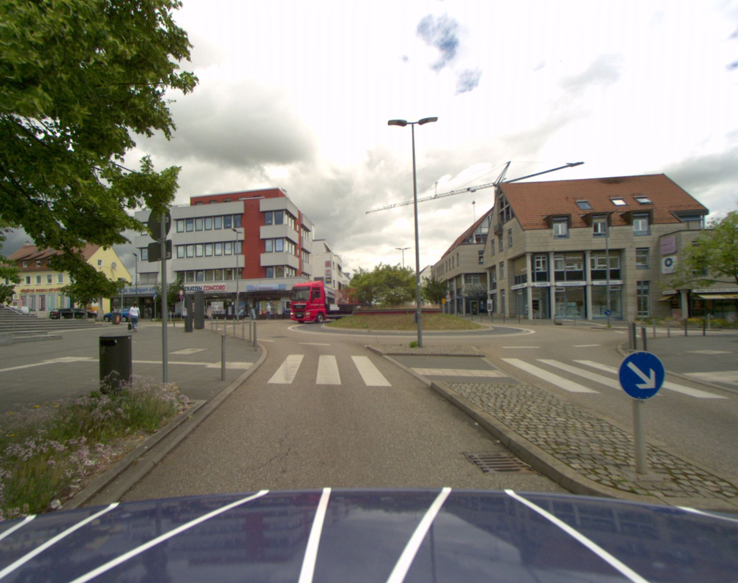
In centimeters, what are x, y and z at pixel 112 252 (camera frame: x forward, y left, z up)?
(413, 324, 49)

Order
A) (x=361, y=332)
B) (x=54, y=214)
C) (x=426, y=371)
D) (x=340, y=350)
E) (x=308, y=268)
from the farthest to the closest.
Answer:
(x=308, y=268)
(x=361, y=332)
(x=340, y=350)
(x=426, y=371)
(x=54, y=214)

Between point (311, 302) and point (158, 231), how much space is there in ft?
83.4

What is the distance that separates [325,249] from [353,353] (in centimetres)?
5435

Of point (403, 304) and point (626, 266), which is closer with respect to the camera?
point (403, 304)

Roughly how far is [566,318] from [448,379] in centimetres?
3597

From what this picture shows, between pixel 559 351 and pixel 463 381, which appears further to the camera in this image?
pixel 559 351

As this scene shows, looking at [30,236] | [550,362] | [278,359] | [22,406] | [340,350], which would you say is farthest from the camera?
[340,350]

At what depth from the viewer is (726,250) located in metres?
34.3

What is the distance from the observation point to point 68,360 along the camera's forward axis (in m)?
9.41

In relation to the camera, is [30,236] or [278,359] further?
[278,359]

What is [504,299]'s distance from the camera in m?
46.2

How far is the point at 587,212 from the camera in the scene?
4165 cm

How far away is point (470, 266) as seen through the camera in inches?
2224

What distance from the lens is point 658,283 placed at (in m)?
35.9

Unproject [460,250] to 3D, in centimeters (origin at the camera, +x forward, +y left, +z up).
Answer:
(5698, -1352, 610)

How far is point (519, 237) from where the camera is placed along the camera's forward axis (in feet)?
135

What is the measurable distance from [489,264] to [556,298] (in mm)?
12849

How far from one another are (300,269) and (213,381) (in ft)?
146

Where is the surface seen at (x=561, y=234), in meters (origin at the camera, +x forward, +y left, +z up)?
(39.48, -19.34, 5.74)

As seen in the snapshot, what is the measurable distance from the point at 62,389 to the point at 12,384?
1.42 metres

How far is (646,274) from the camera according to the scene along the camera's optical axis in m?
39.1

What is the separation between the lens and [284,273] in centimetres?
5158
